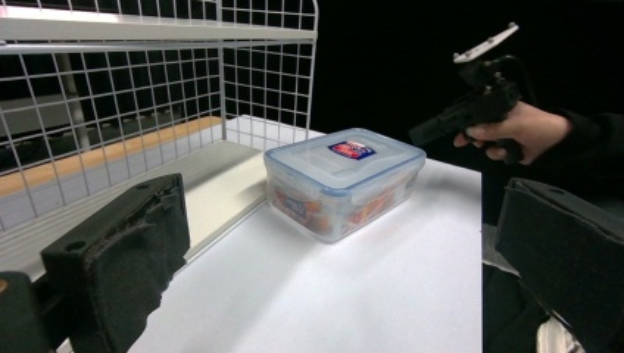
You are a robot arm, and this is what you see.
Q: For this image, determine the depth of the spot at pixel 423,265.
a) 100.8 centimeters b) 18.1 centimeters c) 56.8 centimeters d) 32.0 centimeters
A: d
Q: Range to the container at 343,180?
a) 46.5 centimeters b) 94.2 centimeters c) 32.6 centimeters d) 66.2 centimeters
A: c
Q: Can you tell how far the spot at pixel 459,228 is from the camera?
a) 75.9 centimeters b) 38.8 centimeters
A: b
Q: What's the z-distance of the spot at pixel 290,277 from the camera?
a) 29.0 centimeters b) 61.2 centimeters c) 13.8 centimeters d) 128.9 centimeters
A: a
